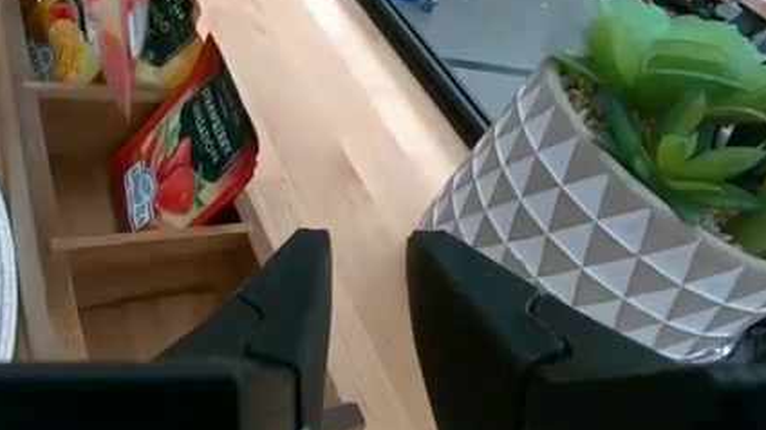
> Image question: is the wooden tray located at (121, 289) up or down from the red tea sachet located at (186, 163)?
Down
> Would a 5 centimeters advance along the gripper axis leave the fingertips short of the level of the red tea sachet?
Yes
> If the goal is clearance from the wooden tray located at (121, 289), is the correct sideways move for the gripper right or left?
Right
